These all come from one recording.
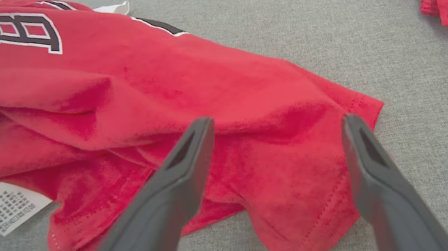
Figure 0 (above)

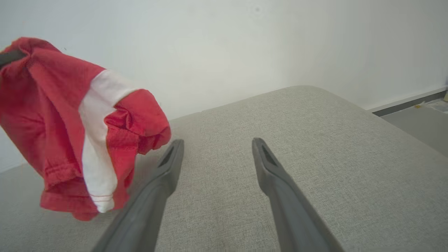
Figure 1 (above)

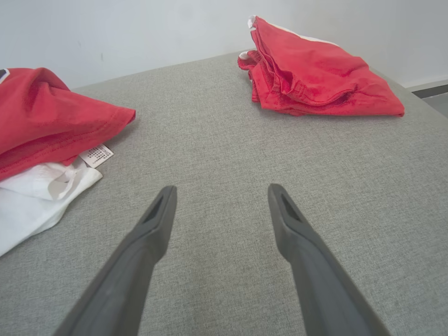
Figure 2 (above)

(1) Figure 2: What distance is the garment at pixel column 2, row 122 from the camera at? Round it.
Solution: About 7 inches.
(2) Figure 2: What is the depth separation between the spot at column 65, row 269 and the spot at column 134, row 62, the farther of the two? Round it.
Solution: About 15 inches.
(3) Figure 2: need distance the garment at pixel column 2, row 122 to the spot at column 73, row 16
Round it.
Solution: About 17 inches.
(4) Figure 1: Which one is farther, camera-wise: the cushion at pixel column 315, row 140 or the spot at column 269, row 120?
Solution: The spot at column 269, row 120.
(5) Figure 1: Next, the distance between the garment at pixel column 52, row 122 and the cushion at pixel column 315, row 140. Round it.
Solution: About 14 inches.
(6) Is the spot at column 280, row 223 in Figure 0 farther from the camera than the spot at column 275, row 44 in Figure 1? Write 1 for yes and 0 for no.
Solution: 0
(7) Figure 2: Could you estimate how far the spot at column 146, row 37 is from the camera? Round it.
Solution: About 21 inches.
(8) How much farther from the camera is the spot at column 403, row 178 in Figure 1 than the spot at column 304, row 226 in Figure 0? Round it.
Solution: 2 inches.
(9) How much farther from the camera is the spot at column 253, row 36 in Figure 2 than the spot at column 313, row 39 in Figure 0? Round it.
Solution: 2 inches.
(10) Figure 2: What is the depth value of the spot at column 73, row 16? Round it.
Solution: About 19 inches.
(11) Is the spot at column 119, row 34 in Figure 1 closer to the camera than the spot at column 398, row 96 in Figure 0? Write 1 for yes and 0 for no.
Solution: 0
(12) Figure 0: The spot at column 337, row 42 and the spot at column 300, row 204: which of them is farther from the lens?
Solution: The spot at column 337, row 42.
